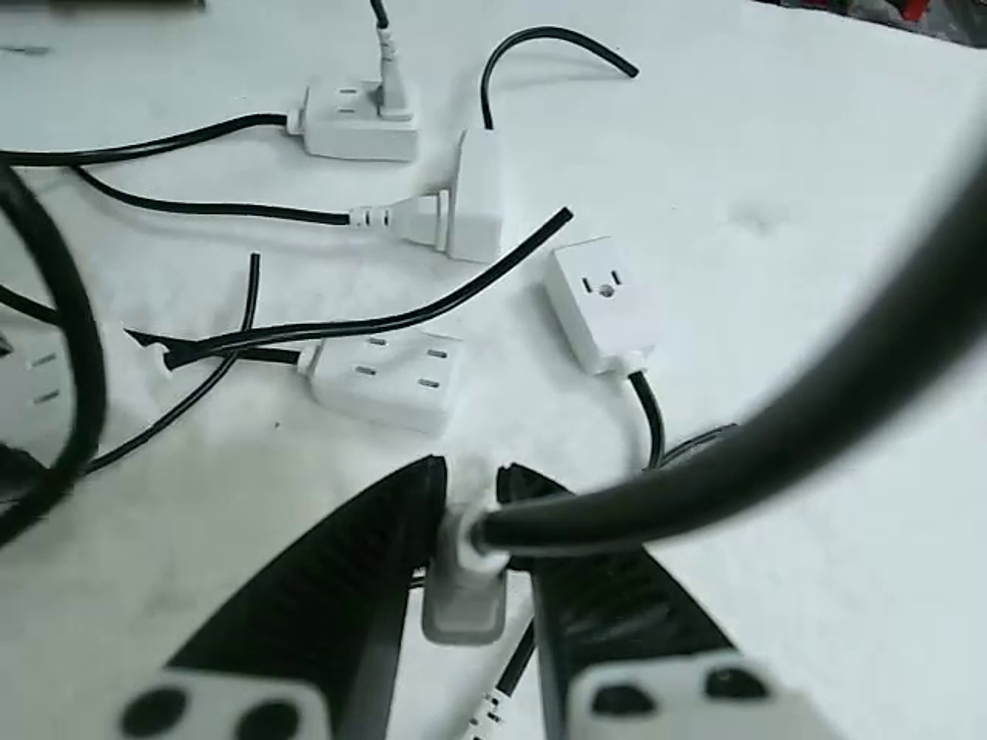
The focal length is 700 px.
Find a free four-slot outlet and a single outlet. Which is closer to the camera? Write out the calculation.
Free four-slot outlet: pixel (384, 380), depth: about 23.3 cm
Single outlet: pixel (602, 299), depth: about 25.8 cm
Comparison: 23.3 < 25.8
Answer: free four-slot outlet
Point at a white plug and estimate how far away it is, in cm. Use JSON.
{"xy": [464, 595], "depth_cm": 12.0}
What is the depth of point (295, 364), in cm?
25.5
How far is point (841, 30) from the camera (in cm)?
38.9
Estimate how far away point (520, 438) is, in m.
0.250
